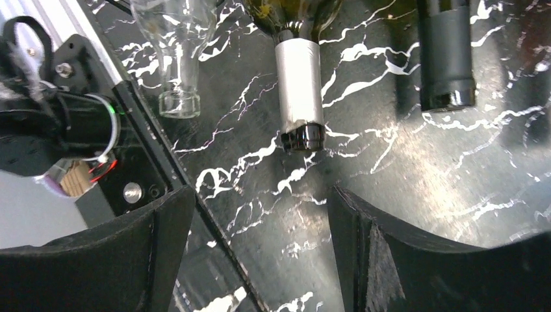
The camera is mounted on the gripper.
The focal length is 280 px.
Is the silver-capped wine bottle at [299, 78] beyond where the jaws end up after a 3 centimeters advance along their pointing direction? (Y/N)
Answer: Y
Left or right of the claw is the silver-capped wine bottle at [299, 78]?
Answer: I'd say right.
